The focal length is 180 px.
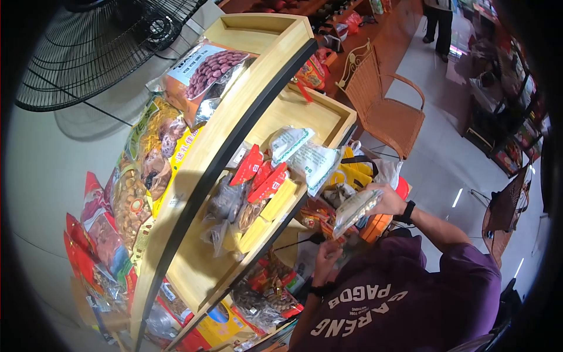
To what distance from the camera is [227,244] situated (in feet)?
1.923

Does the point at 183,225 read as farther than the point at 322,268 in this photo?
No

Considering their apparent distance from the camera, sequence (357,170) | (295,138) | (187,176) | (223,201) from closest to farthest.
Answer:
(187,176), (295,138), (223,201), (357,170)

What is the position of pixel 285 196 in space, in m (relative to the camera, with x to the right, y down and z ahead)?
(0.015, 0.075, 0.562)

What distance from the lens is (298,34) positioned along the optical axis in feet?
0.903

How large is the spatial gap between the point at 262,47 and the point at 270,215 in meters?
0.480

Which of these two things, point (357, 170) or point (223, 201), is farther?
point (357, 170)

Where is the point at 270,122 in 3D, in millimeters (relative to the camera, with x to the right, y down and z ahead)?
(-44, -210, 733)

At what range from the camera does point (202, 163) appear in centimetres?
31.1

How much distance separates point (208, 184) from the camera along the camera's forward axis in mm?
337

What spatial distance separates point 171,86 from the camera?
29.3 cm

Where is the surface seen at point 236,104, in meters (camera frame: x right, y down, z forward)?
(-0.077, -0.117, 0.291)

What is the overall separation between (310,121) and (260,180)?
31.9cm

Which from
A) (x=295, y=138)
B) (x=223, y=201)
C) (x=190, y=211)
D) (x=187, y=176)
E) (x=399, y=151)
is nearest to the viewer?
(x=187, y=176)

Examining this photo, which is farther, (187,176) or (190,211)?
(190,211)

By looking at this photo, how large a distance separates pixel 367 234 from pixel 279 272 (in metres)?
0.538

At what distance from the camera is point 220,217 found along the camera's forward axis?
62.9 centimetres

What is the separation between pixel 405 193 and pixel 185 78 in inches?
33.40

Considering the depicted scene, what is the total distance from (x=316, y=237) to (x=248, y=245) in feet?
1.560

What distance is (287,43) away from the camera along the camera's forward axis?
0.276 metres

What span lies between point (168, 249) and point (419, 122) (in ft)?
5.156

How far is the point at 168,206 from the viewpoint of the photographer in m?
0.298

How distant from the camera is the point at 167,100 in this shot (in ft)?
1.061
